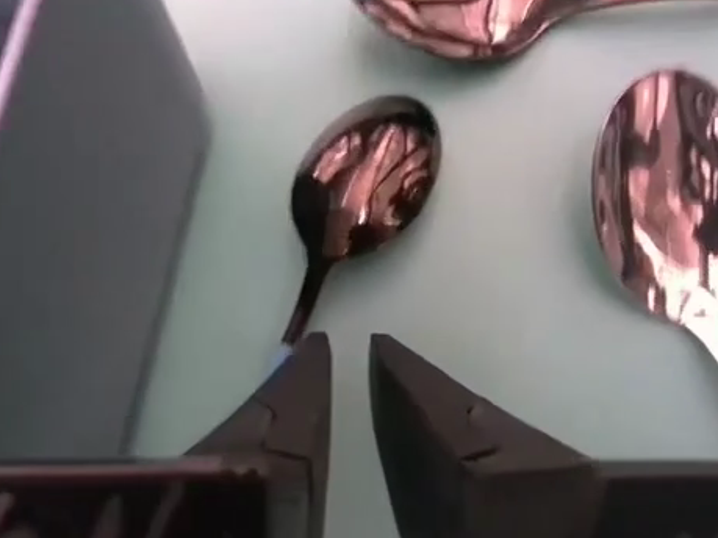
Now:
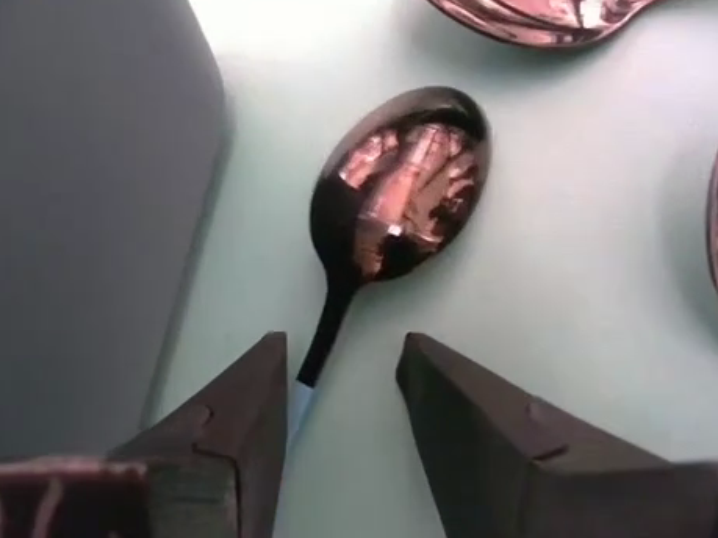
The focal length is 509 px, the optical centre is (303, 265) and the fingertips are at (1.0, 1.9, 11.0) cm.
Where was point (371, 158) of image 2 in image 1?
[339, 156]
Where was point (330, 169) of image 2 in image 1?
[306, 167]
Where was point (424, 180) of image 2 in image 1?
[384, 173]
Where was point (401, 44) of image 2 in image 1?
[354, 56]
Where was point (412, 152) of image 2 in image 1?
[374, 150]
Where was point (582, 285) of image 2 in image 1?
[508, 256]
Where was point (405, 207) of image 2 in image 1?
[369, 196]
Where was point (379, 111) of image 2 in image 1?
[344, 117]
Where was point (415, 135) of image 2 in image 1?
[376, 135]
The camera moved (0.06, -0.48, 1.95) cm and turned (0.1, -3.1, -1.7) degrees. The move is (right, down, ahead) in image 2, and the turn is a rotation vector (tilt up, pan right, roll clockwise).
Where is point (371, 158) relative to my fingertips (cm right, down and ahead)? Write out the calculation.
Same point in image 1: (339, 156)
Lens distortion: small
With the camera's turn undone = (339, 156) rotated by (-0.1, 3.1, 1.7) degrees = (370, 158)
Shift in x = 370 - 371 = -1 px, too small to triangulate
Depth by eye ~ 10.2 cm
Right of the camera = (x - centre x) * depth / focal length = (371 - 303) * 10.2 / 509 = 1.4 cm
Down from the camera = (y - centre y) * depth / focal length = (158 - 265) * 10.2 / 509 = -2.1 cm
Offset = (right, down, depth) - fingertips = (1.4, -2.1, 10.2) - (1.0, 1.9, 11.0) = (0.4, -4.0, -0.8) cm
Would the fingertips close on that exact spot? no
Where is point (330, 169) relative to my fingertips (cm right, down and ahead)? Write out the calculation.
Same point in image 1: (306, 167)
Lens distortion: small
With the camera's turn undone = (306, 167) rotated by (-0.1, 3.1, 1.7) degrees = (336, 168)
Shift in x = 336 - 330 = 6 px, too small to triangulate
Depth by eye ~ 10.5 cm
Right of the camera = (x - centre x) * depth / focal length = (330 - 303) * 10.5 / 509 = 0.6 cm
Down from the camera = (y - centre y) * depth / focal length = (169 - 265) * 10.5 / 509 = -2.0 cm
Offset = (right, down, depth) - fingertips = (0.6, -2.0, 10.5) - (1.0, 1.9, 11.0) = (-0.4, -3.9, -0.5) cm
Would the fingertips close on that exact spot? no
